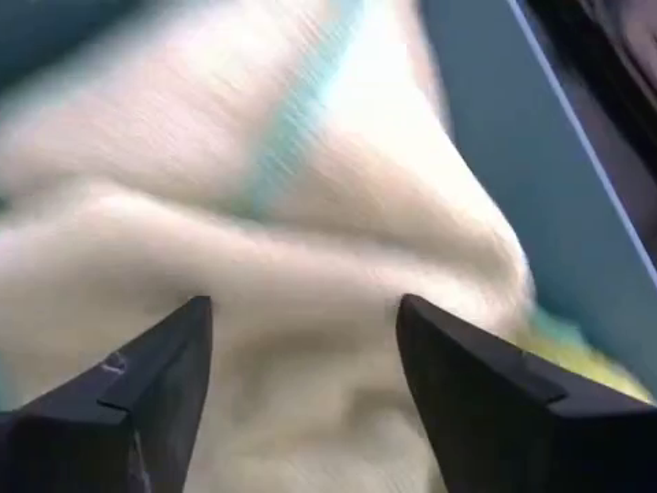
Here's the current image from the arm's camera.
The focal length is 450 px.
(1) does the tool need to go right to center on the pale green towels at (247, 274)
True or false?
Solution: False.
